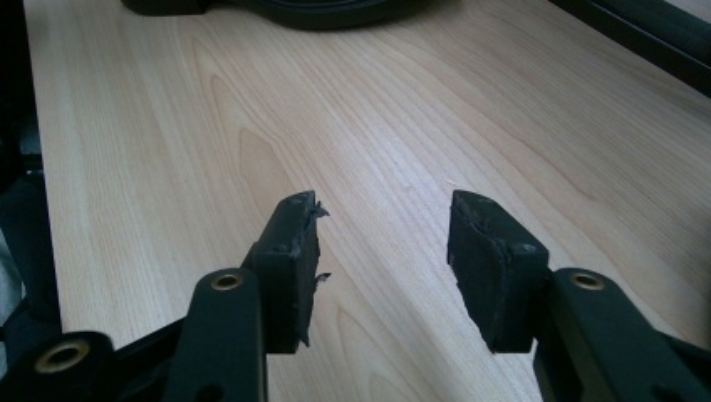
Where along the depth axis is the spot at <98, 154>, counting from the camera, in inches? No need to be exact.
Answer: 9 inches.
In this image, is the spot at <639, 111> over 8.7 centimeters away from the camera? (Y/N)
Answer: Y.
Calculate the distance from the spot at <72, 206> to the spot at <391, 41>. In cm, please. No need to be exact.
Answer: 23 centimeters.
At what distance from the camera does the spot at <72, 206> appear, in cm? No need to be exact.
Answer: 22 centimeters.
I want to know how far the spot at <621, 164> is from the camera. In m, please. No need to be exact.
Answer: 0.18 meters.
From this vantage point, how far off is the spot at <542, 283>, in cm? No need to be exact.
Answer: 7 centimeters.
